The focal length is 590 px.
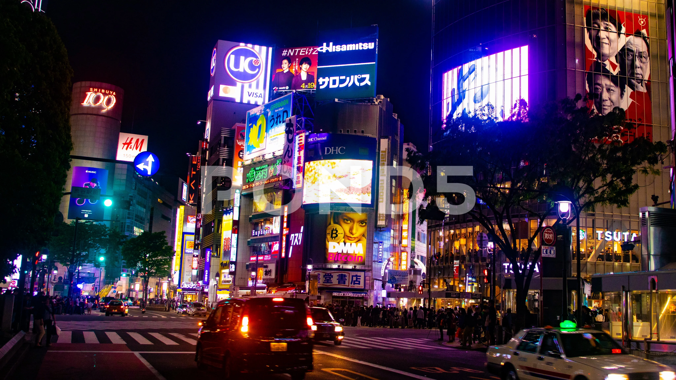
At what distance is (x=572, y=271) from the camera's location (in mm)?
50125

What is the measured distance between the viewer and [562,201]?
24.4 m

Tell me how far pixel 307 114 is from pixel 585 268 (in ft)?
122

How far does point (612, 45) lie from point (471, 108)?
14.9m

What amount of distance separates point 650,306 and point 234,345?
19.8 meters

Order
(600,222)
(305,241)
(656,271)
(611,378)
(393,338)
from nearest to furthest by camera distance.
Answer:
(611,378), (656,271), (393,338), (600,222), (305,241)

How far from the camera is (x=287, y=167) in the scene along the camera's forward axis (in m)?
67.6

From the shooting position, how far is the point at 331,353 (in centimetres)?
2005

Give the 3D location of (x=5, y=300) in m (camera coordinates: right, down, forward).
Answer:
(-13.05, 4.34, 23.03)

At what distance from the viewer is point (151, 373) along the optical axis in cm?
1314

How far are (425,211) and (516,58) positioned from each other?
40.2m

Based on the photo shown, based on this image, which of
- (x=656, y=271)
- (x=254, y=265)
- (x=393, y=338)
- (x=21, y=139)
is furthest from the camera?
(x=254, y=265)

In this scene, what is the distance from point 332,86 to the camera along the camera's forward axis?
6894cm

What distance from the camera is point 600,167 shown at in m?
24.6

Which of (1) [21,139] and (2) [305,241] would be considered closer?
(1) [21,139]

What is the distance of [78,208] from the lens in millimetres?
27312

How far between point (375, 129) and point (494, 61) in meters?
14.7

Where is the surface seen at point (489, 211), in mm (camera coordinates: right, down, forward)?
(14926, 2088, 57875)

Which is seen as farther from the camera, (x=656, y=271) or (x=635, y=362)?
(x=656, y=271)

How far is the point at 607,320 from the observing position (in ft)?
127

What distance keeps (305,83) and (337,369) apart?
6602 centimetres

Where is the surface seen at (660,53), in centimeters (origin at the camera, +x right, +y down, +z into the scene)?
(3216, -1366, 5856)

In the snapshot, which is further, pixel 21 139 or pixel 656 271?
pixel 656 271
